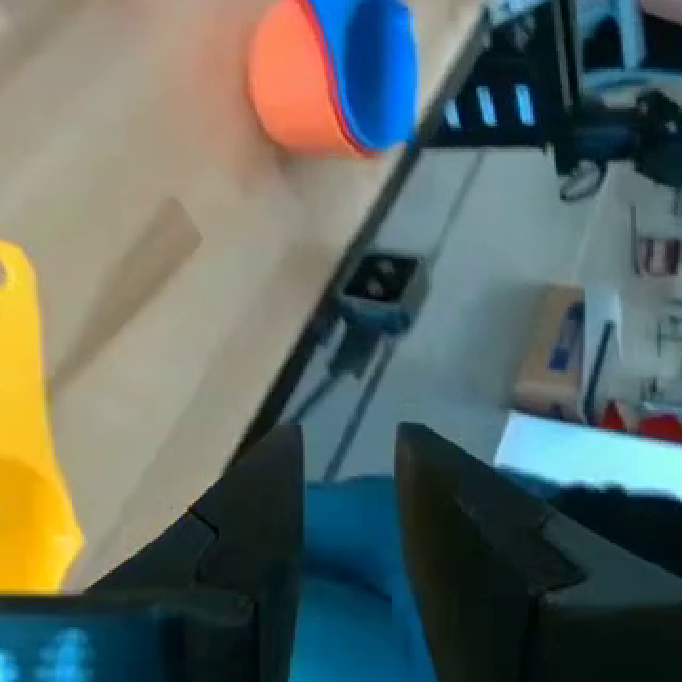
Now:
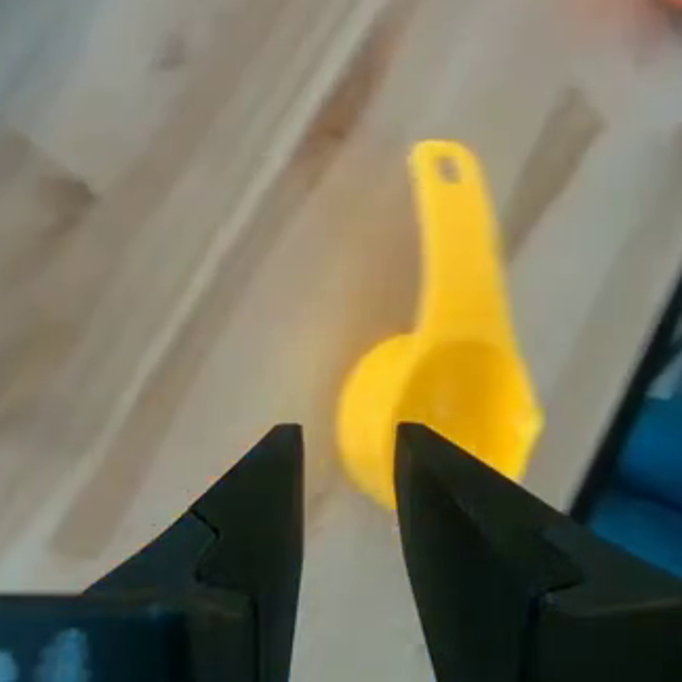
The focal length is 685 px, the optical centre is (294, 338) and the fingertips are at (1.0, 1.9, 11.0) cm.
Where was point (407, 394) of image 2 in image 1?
out of view
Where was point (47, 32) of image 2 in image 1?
out of view
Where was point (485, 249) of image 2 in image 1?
[25, 361]
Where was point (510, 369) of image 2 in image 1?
[51, 488]
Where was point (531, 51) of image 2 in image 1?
[130, 160]
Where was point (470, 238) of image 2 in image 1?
[9, 349]
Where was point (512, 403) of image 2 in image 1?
[54, 523]
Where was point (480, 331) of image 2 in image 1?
[11, 448]
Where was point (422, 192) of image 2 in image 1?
out of view
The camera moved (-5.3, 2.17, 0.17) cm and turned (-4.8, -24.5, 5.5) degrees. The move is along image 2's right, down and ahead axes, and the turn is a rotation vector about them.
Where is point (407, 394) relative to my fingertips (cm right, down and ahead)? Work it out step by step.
Match in image 1: out of view, so can't triangulate
Depth ≈ 23.0 cm
Right of the camera = (x - centre x) × depth / focal length = (407 - 294) × 23.0 / 685 = 3.8 cm
Down from the camera = (y - centre y) × depth / focal length = (394 - 338) × 23.0 / 685 = 1.9 cm
Offset = (right, down, depth) - fingertips = (3.8, 1.9, 23.0) - (1.0, 1.9, 11.0) = (2.8, 0.0, 12.0) cm
Between the fingers? no
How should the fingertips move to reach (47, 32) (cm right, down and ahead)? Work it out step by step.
Match in image 1: out of view, so can't triangulate
Depth ≈ 18.9 cm
Right of the camera = (x - centre x) × depth / focal length = (47 - 294) × 18.9 / 685 = -6.8 cm
Down from the camera = (y - centre y) × depth / focal length = (32 - 338) × 18.9 / 685 = -8.4 cm
Offset = (right, down, depth) - fingertips = (-6.8, -8.4, 18.9) - (1.0, 1.9, 11.0) = (-7.8, -10.3, 7.9) cm
Between the fingers? no
